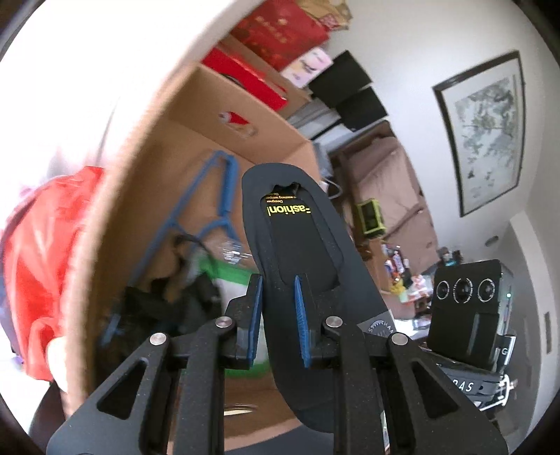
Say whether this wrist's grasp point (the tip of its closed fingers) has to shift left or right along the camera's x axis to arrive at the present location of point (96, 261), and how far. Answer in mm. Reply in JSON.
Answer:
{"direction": "left", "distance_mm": 107}

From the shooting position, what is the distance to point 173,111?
27.2cm

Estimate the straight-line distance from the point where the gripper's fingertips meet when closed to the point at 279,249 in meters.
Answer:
0.02

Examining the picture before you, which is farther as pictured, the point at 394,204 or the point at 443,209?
the point at 443,209

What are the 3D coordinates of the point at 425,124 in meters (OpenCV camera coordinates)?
(0.946, -0.649, 1.040)

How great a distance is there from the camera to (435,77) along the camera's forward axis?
2.485 feet

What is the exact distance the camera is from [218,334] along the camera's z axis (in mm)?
70

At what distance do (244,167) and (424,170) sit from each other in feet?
5.16

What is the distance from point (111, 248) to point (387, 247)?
4.774 ft

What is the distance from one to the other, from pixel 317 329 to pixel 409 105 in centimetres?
137.5

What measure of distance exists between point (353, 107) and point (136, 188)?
99.5 centimetres

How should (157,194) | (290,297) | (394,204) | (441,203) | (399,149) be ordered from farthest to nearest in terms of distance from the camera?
(441,203) > (394,204) > (399,149) > (157,194) > (290,297)

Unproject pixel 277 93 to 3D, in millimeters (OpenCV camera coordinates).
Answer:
(-3, -373, 531)

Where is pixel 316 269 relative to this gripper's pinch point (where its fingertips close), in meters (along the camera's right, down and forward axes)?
(0.025, -0.007, 0.005)

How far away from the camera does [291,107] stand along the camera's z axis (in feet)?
2.20

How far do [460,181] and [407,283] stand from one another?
1053 mm

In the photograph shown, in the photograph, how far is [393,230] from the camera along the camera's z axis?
1.51 m

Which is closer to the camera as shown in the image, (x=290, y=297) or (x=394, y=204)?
(x=290, y=297)

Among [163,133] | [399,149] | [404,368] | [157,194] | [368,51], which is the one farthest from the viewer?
[399,149]

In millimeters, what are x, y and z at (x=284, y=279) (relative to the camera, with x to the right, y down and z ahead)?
(4, 32, 127)

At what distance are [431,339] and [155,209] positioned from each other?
32.5 cm

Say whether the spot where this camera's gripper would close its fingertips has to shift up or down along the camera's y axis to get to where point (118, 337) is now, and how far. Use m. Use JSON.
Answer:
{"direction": "down", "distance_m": 0.064}

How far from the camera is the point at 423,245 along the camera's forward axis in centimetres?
171.4

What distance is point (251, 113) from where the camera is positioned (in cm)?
30.2

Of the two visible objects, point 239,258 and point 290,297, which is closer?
point 290,297

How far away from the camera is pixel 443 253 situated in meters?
2.40

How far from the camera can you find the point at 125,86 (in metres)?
0.19
